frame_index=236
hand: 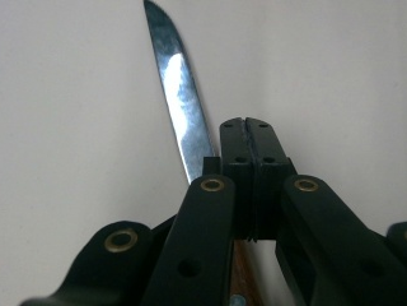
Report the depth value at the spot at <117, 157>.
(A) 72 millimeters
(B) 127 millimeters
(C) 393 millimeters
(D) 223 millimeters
(B)
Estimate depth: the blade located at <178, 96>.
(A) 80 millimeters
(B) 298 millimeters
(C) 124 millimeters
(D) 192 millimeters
(C)
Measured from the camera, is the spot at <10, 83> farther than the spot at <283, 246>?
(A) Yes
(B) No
(A)
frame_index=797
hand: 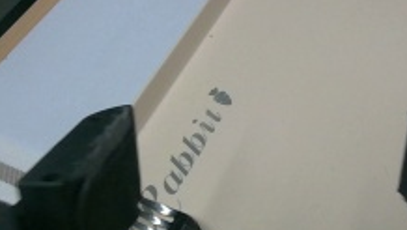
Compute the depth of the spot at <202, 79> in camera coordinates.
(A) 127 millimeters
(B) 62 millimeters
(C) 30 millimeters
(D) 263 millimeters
(D)
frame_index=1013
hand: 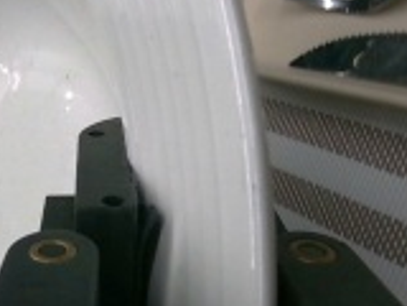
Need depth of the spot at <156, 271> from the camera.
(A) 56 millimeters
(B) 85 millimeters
(B)
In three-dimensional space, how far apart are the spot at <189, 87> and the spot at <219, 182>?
15 millimeters
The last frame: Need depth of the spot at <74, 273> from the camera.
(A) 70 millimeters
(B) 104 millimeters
(A)
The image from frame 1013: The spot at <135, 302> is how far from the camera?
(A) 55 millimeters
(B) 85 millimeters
(B)
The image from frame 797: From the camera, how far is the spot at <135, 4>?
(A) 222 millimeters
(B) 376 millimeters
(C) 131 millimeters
(B)
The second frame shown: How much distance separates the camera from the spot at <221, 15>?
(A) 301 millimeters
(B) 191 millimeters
(A)
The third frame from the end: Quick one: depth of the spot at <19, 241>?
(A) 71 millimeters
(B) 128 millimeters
(B)
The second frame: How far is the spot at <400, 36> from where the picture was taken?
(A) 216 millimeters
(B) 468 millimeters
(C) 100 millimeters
(A)
